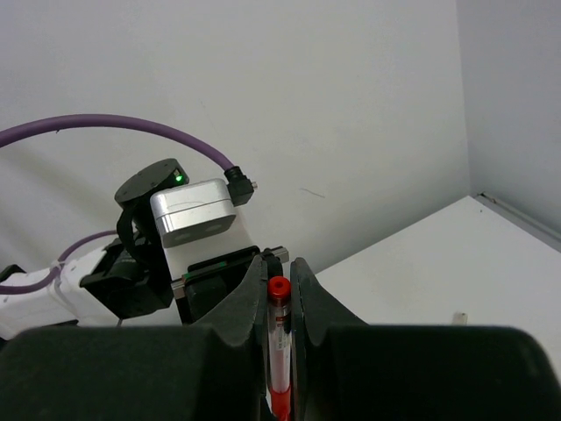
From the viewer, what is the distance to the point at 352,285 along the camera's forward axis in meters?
0.80

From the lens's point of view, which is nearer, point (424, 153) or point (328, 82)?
point (328, 82)

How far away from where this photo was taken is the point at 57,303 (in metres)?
0.35

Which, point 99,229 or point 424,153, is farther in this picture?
point 424,153

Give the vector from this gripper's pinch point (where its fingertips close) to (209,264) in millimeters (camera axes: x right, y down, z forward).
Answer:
(-47, 10, 73)

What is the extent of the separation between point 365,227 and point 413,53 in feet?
1.46

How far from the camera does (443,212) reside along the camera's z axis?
867mm

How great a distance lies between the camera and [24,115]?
0.60 metres

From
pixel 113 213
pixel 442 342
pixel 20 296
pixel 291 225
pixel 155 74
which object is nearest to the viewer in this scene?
pixel 442 342

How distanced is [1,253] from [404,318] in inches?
32.91

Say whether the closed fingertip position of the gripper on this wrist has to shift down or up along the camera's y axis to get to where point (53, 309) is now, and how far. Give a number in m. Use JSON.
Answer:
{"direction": "down", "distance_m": 0.078}

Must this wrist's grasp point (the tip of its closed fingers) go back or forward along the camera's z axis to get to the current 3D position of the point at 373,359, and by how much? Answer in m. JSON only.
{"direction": "back", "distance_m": 0.115}

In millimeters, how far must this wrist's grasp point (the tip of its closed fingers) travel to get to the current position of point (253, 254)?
81

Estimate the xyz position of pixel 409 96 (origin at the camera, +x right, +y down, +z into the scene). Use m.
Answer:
(0.286, -0.276, 0.797)

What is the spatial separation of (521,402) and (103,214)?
31.57 inches

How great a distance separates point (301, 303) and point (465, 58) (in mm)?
879

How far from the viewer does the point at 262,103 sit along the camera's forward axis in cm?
71.2

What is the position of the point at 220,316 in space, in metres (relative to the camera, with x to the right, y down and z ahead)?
(-0.016, 0.025, 0.085)

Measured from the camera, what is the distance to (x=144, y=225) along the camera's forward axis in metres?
0.26

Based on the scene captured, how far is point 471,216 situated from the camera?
826 mm

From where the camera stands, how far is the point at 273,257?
22.4cm

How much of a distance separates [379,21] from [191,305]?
0.71 metres

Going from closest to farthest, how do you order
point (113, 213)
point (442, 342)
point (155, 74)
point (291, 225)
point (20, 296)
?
point (442, 342) < point (20, 296) < point (155, 74) < point (113, 213) < point (291, 225)

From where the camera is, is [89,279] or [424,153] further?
[424,153]

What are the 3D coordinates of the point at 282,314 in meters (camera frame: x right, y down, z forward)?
(-0.001, 0.035, 0.121)

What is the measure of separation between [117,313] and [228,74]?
49.9cm

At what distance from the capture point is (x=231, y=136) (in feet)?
2.39
